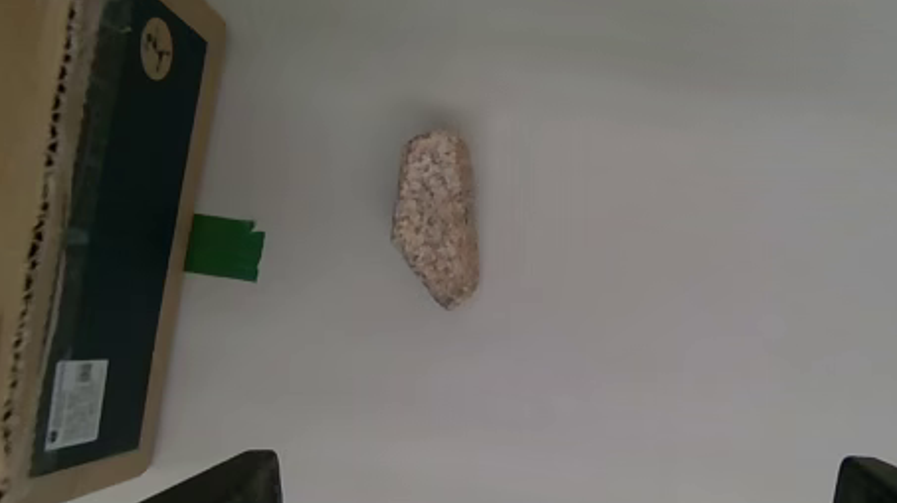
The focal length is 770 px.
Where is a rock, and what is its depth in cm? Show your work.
Location: (432, 228)
Opposite edges: (428, 134), (439, 304)
Size in the image = sqrt((439 - 428)**2 + (304 - 134)**2) = 170 px
True size ~ 6.7 cm
Distance from the camera = focal length * true size / size in the image = 770 * 6.7 / 170 = 30.3 cm
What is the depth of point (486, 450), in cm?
33.2
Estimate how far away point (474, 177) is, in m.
0.334
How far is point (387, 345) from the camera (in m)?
0.336
